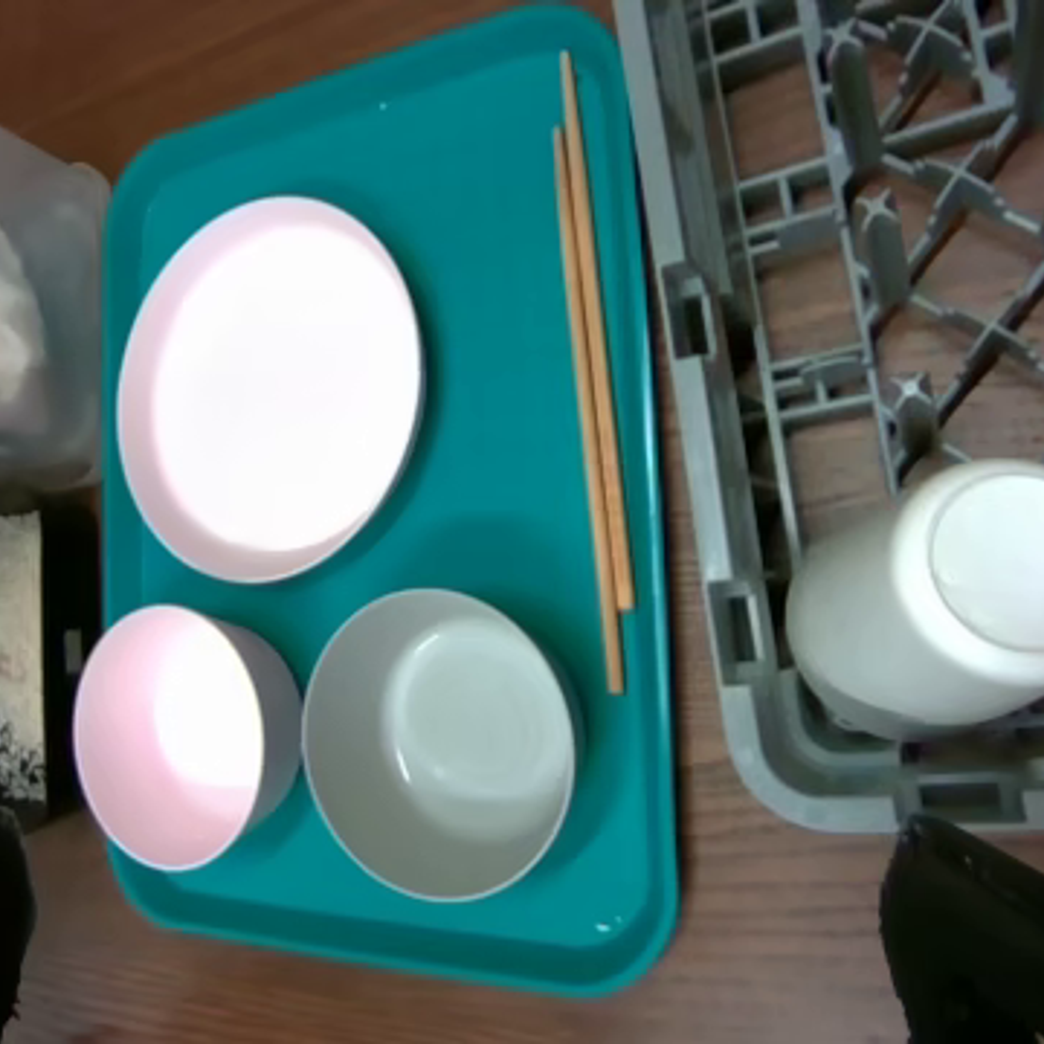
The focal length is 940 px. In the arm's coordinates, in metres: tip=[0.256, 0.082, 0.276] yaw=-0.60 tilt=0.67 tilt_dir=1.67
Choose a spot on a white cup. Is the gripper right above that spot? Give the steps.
White cup: pixel (961, 604)
Spot straight below the gripper: (766, 682)
Gap right in the picture ≈ 0.050 m
Gap up in the picture ≈ 0.023 m
Picture right, in the arm's axes = (cos(yaw), sin(yaw)) = (cos(-0.60), sin(-0.60)) = (0.825, -0.565)
Picture up, in the arm's axes = (-sin(yaw), cos(yaw)) = (0.565, 0.825)
Move = gap right × picture right + gap up × picture up = 0.050 × (0.825, -0.565) + 0.023 × (0.565, 0.825) = (0.054, -0.009) m
Goal = tip + move = (0.256, 0.082) + (0.054, -0.009) = (0.310, 0.073) m
Distance to move = √(0.054² + (-0.009)²) = 0.055 m
Lined up (within 0.02 m)? 0.055 ≥ 0.02, so no
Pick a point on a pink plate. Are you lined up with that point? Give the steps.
Pink plate: pixel (271, 375)
Spot straight below the gripper: (766, 682)
Gap right in the picture ≈ -0.248 m
Gap up in the picture ≈ 0.130 m
Picture right, in the arm's axes = (cos(yaw), sin(yaw)) = (cos(-0.60), sin(-0.60)) = (0.825, -0.565)
Picture up, in the arm's axes = (-sin(yaw), cos(yaw)) = (0.565, 0.825)
Move = gap right × picture right + gap up × picture up = -0.248 × (0.825, -0.565) + 0.130 × (0.565, 0.825) = (-0.131, 0.247) m
Goal = tip + move = (0.256, 0.082) + (-0.131, 0.247) = (0.125, 0.329) m
Distance to move = √((-0.131)² + 0.247²) = 0.280 m
Lined up (within 0.02 m)? 0.280 ≥ 0.02, so no
